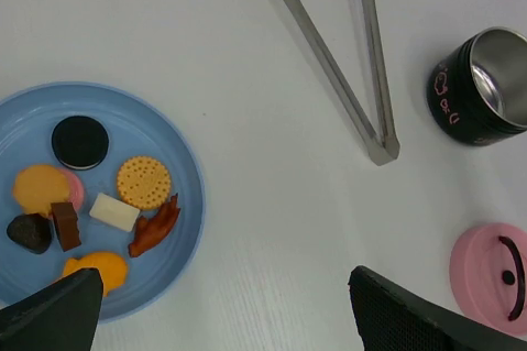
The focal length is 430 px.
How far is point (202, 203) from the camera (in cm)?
37.1
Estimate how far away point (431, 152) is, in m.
0.488
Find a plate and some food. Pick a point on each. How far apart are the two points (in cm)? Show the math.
Plate: at (9, 139), depth ~ 34.9 cm
Food: at (143, 183), depth ~ 37.0 cm
Gap across the image ~ 11.2 cm
Depth gap = 37.0 - 34.9 = 2.1 cm
Total distance = sqrt(gap across the image**2 + depth gap**2) = sqrt(11.2**2 + 2.1**2) = 11.4 cm
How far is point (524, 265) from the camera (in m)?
0.472
